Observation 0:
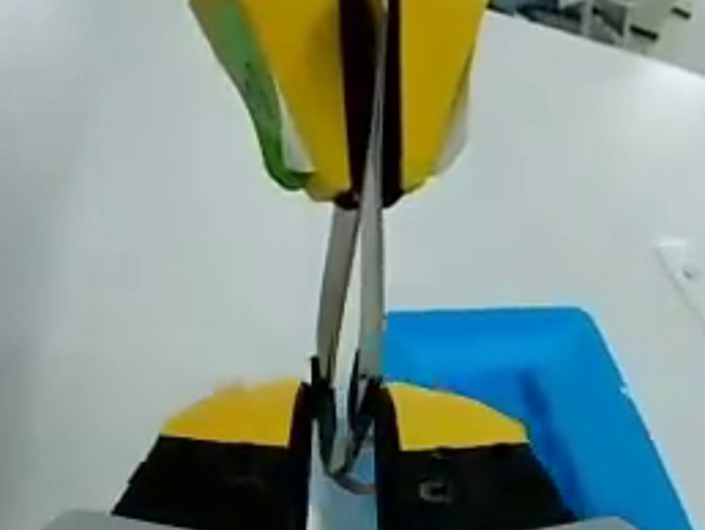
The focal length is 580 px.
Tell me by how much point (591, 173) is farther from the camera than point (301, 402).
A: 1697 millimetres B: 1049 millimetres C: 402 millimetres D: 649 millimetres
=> C
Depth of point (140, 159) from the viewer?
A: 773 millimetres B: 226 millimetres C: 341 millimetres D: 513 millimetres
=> C
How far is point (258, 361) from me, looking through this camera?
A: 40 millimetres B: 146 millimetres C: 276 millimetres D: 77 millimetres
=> C
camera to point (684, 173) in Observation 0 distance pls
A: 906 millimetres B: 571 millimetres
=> B
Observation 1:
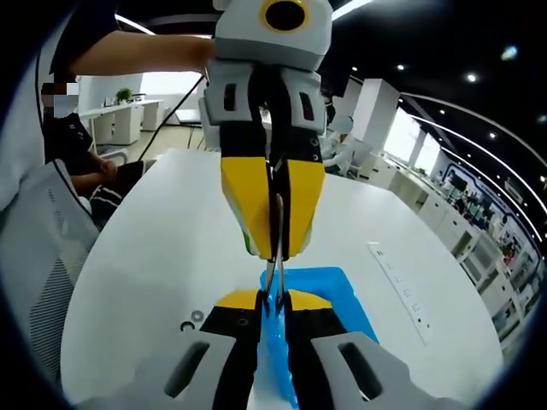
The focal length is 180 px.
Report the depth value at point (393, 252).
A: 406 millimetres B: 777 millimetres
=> A
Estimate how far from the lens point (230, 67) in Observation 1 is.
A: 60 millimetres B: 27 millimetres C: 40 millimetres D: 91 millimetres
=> D
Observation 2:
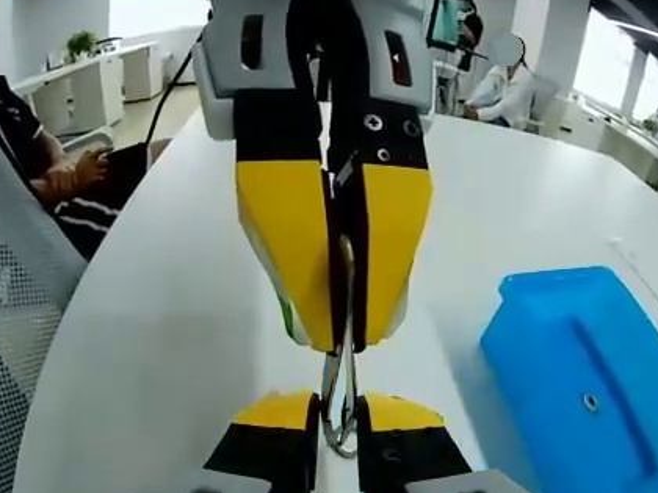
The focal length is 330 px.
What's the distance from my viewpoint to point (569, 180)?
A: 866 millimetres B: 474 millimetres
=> B
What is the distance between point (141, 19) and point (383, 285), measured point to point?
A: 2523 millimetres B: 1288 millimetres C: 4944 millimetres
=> C
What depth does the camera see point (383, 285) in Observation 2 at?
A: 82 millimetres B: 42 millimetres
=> A
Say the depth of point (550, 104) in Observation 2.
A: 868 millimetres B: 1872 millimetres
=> B
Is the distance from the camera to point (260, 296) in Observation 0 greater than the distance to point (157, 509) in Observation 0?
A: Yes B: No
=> A
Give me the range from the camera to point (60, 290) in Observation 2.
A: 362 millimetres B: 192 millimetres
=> B
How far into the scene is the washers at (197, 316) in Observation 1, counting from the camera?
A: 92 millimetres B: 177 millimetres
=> B
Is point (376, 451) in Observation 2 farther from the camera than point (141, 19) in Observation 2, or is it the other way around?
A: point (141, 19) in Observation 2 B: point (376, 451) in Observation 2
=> A
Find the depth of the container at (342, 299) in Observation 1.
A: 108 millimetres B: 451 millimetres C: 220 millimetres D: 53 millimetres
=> C
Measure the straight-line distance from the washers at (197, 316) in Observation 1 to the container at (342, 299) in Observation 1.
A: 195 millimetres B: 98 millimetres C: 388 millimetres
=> A
